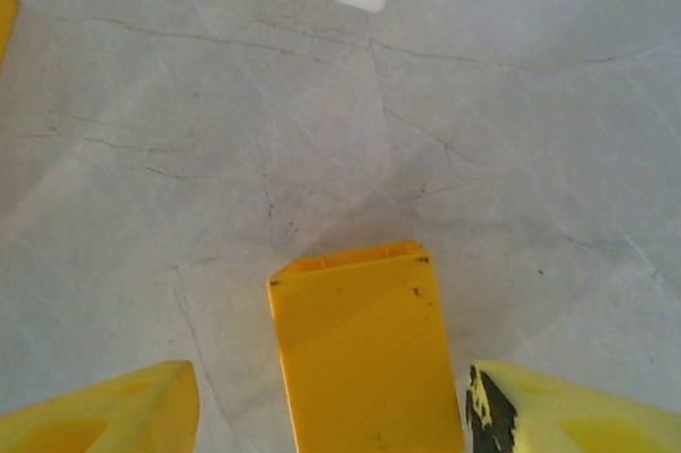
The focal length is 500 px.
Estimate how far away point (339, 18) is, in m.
0.127
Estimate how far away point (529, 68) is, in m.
0.122
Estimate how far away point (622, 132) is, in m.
0.120
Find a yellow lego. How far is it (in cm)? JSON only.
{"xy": [357, 314], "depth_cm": 9.4}
